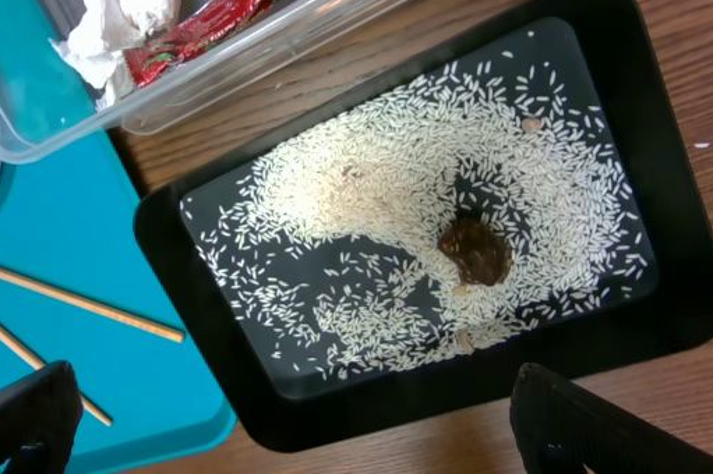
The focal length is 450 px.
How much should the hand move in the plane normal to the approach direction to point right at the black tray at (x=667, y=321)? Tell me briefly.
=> Move 20.4cm to the right and 8.1cm down.
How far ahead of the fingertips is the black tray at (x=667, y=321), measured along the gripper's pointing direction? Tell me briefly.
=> Looks like 13.0cm.
